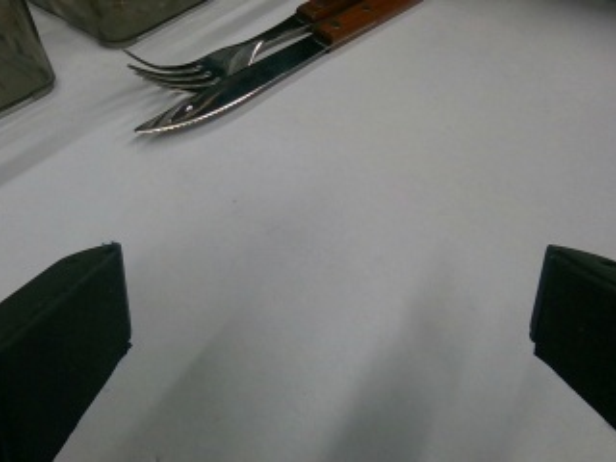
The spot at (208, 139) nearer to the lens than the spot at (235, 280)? no
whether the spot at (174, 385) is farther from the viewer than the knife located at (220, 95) no
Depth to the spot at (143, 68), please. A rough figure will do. 7 inches
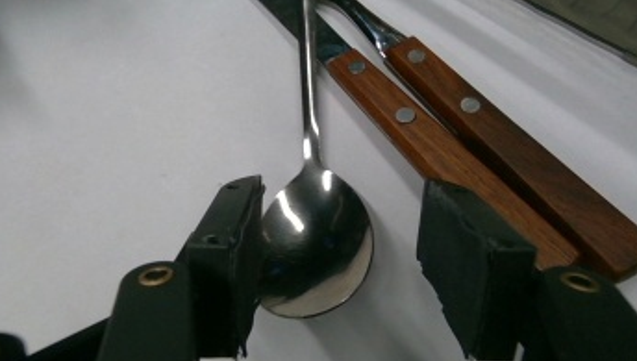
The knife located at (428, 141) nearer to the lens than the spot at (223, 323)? no
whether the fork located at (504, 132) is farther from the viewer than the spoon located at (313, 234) yes
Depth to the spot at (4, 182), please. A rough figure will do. 6 inches
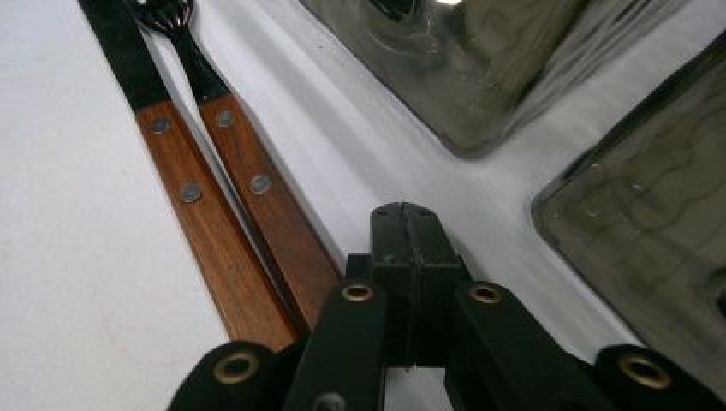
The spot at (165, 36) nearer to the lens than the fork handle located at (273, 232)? no
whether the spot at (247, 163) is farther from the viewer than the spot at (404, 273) yes
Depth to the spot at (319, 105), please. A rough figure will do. 5 inches
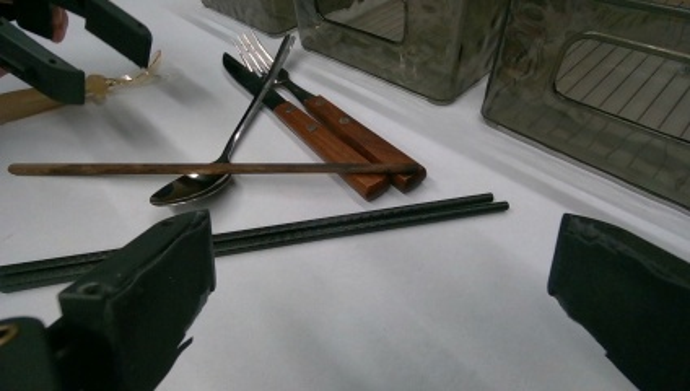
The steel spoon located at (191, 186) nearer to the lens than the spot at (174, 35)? yes
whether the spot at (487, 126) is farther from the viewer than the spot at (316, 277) yes
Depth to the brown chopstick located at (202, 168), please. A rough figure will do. 8 inches
